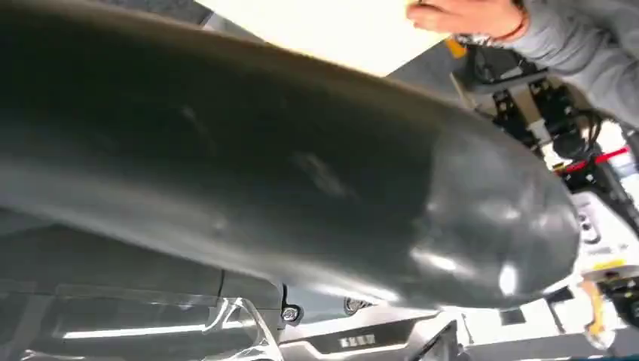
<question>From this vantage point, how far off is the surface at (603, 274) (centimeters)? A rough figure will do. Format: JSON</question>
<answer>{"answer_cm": 139}</answer>
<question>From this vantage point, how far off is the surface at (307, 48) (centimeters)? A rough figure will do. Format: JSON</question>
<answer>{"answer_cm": 46}</answer>
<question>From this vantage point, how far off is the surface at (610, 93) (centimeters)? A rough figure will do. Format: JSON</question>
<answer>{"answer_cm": 57}</answer>
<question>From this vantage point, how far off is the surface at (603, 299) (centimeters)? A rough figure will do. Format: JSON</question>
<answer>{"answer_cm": 144}</answer>
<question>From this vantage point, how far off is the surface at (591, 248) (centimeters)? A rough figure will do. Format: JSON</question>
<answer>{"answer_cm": 138}</answer>
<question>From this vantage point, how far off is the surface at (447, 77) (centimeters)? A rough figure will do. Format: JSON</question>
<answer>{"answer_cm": 254}</answer>
